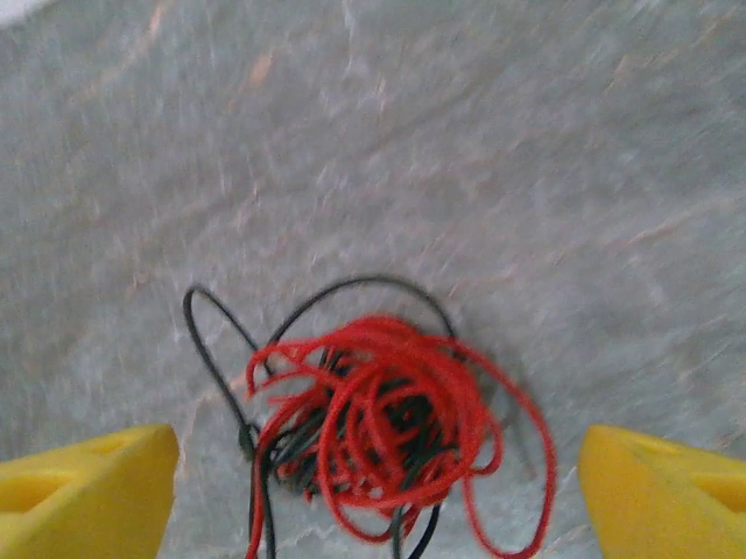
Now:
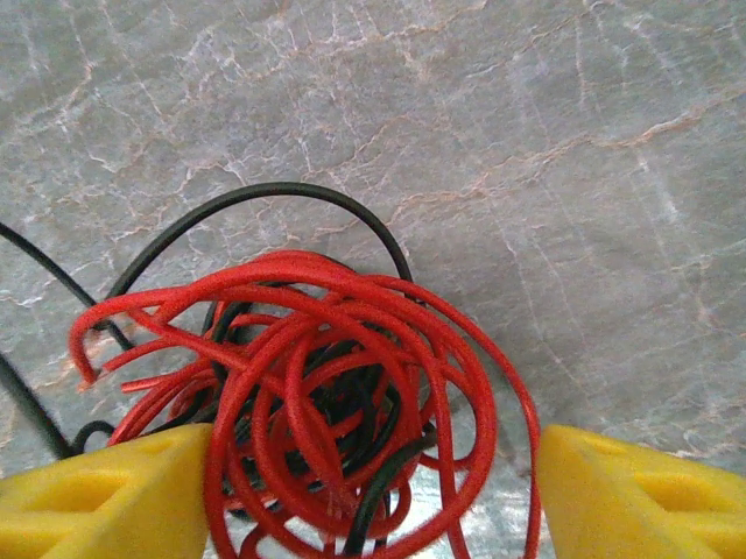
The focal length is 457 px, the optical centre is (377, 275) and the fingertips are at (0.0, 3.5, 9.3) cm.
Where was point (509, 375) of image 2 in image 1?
[531, 413]
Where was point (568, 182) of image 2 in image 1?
[577, 271]
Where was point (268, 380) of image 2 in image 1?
[357, 396]
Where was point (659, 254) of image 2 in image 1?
[647, 328]
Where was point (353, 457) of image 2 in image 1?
[412, 456]
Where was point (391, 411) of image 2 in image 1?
[439, 432]
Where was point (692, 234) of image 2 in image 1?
[673, 314]
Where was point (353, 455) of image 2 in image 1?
[412, 456]
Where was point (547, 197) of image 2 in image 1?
[561, 282]
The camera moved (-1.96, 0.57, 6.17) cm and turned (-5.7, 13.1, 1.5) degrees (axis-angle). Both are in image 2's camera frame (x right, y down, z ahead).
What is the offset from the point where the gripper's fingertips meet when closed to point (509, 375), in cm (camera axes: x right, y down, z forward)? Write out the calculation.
Match in image 1: (531, 413)
Lens distortion: small
Without the rotation = (531, 413) rotated by (5.7, -13.1, -1.5) degrees = (422, 357)
Disparity in x = 422 − 509 = -87 px
Pixels from centre = 422 − 377 = 45 px
Depth = (focal length × move right − pixels from centre × move ahead) / disparity = (457 × (-1.96) − 45 × 6.17) / (-87) = (-895.72 − 277.65) / (-87) = -1173.37 / (-87) = 13.5 cm
Right of the camera = (x − centre x) × depth / focal length = (509 − 377) × 13.5 / 457 = 3.9 cm
Down from the camera = (y − centre y) × depth / focal length = (375 − 275) × 13.5 / 457 = 3.0 cm
Offset = (right, down, depth) − fingertips = (3.9, 3.0, 13.5) − (0.0, 3.5, 9.3) = (3.9, -0.5, 4.2) cm
Between the fingers? no
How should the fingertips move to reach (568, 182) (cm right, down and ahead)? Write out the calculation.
Match in image 1: (577, 271)
Lens distortion: small
Without the rotation = (577, 271) rotated by (5.7, -13.1, -1.5) degrees = (462, 223)
Disparity in x = 462 − 568 = -106 px
Pixels from centre = 462 − 377 = 85 px
Depth = (focal length × move right − pixels from centre × move ahead) / disparity = (457 × (-1.96) − 85 × 6.17) / (-106) = (-895.72 − 524.45) / (-106) = -1420.17 / (-106) = 13.4 cm
Right of the camera = (x − centre x) × depth / focal length = (568 − 377) × 13.4 / 457 = 5.6 cm
Down from the camera = (y − centre y) × depth / focal length = (182 − 275) × 13.4 / 457 = -2.7 cm
Offset = (right, down, depth) − fingertips = (5.6, -2.7, 13.4) − (0.0, 3.5, 9.3) = (5.6, -6.2, 4.1) cm
Between the fingers? no
